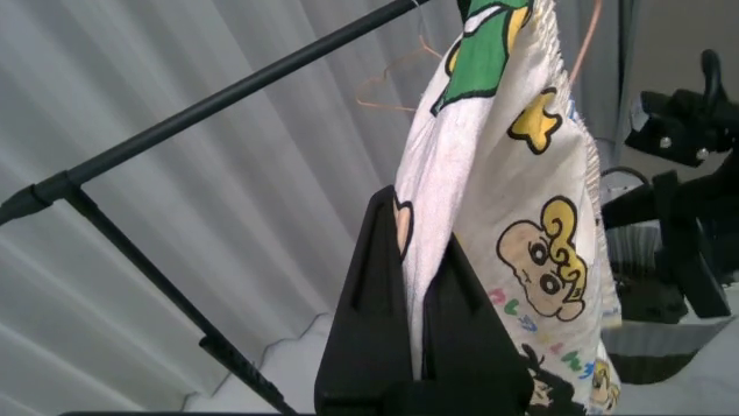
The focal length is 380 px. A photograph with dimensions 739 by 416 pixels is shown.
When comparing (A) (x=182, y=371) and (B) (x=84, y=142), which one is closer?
(B) (x=84, y=142)

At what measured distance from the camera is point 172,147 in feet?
3.651

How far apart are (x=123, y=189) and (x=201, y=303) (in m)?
0.503

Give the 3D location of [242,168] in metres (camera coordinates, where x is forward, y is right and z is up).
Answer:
(1.231, -0.416, 0.128)

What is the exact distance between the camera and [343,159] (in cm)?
136.3

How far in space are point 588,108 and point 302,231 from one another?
145.9cm

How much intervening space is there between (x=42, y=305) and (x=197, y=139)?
2.342ft

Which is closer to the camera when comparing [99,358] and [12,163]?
[12,163]

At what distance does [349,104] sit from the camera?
50.03 inches

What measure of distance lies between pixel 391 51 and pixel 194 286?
1074 millimetres

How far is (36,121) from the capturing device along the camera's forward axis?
0.960m

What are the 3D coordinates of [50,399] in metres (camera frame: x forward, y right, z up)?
(1.249, -1.078, -0.646)

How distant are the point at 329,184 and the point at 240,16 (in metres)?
0.601

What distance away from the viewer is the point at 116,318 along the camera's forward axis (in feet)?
4.114

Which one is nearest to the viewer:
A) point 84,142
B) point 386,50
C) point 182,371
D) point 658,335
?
point 658,335

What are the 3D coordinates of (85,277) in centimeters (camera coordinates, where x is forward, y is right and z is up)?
(116.5, -89.3, -22.0)

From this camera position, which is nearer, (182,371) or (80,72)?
(80,72)

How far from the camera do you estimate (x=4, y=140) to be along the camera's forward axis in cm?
93.7

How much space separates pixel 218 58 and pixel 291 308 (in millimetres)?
985

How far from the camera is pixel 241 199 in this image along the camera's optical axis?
127.2cm

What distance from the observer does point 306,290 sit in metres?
1.536

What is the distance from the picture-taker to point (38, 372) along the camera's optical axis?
1211 millimetres

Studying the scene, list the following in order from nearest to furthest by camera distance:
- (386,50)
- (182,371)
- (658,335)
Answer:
(658,335)
(386,50)
(182,371)
